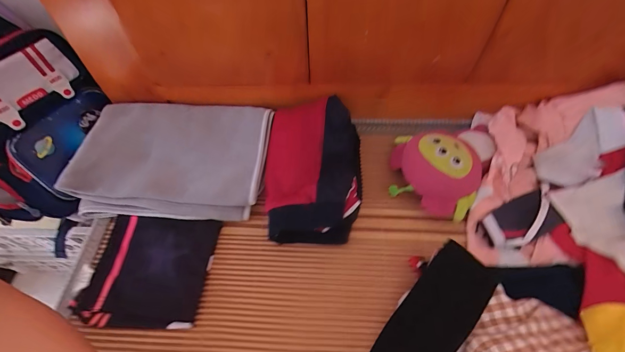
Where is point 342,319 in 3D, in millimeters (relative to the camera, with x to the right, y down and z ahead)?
(47, 229, 499)

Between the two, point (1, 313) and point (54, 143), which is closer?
point (1, 313)

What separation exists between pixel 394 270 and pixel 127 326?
437 millimetres

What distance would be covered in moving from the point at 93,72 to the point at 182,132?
8.17 inches

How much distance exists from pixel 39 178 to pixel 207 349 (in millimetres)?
526

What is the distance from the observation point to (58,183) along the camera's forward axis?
0.561 m

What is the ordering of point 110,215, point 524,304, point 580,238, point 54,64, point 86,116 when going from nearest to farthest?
point 524,304
point 580,238
point 110,215
point 54,64
point 86,116

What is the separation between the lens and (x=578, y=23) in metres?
0.489

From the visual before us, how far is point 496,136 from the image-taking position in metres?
0.579

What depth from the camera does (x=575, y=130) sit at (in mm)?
595

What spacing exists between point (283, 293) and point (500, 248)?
1.255 feet

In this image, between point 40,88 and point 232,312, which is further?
point 40,88

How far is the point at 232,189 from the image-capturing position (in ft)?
1.886

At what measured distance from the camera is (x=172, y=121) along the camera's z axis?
68.6 cm

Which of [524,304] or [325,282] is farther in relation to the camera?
[325,282]

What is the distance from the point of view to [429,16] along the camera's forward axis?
0.466 metres

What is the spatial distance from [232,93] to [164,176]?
0.715ft

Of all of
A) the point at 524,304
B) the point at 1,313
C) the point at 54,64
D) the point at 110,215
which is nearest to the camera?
the point at 1,313

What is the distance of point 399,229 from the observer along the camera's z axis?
576 millimetres

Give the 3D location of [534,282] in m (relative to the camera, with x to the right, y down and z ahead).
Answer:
(0.334, 0.160, 0.470)

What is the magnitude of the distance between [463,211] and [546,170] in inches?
7.70

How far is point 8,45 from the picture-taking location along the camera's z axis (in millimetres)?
595

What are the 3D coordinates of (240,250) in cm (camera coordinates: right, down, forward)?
(-13.1, 13.5, 56.5)
